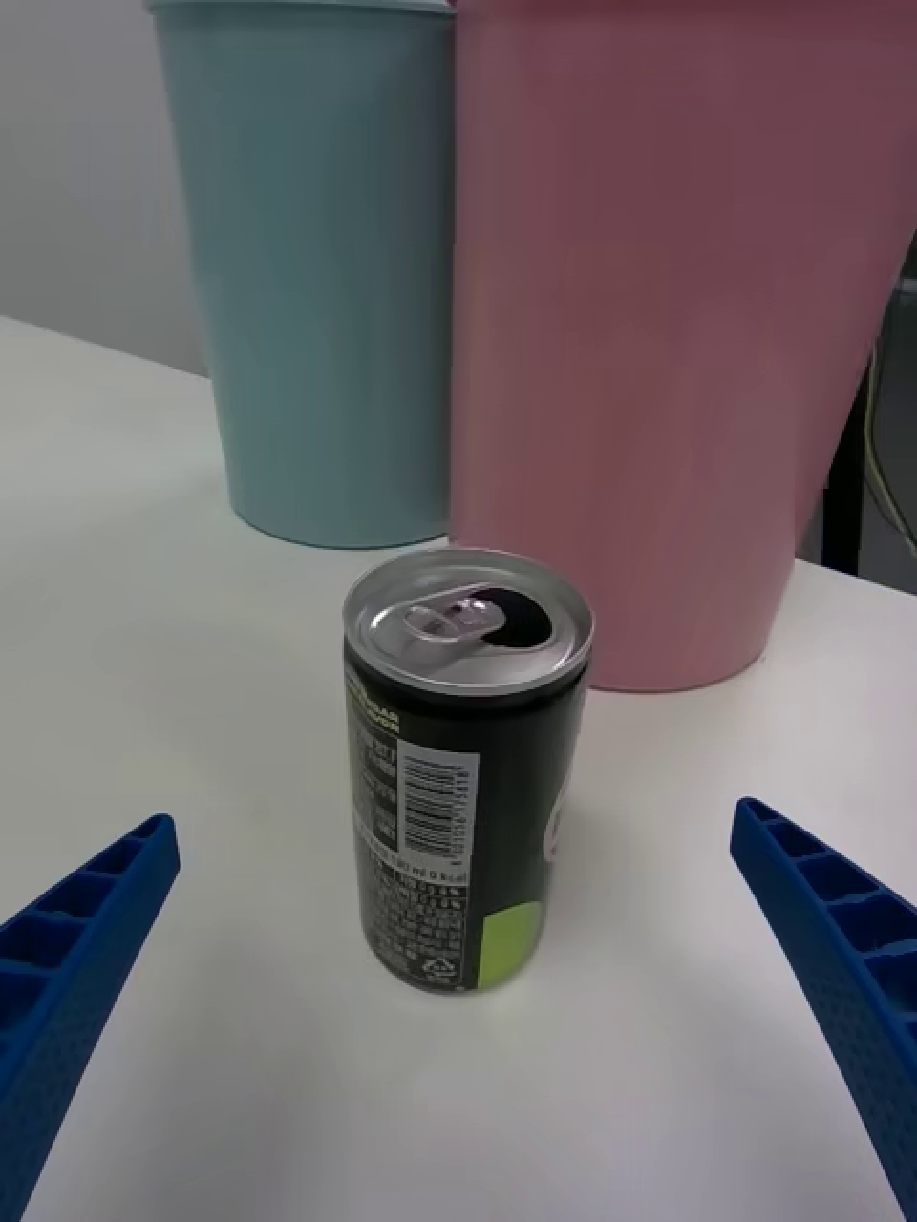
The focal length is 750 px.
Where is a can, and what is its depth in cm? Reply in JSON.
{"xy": [467, 707], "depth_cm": 13.8}
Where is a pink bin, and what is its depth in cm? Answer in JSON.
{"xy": [669, 287], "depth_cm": 21.0}
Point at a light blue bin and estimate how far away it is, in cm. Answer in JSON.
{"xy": [316, 180], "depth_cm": 28.5}
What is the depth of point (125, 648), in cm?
30.9
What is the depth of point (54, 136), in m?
1.245
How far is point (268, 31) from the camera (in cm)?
25.9
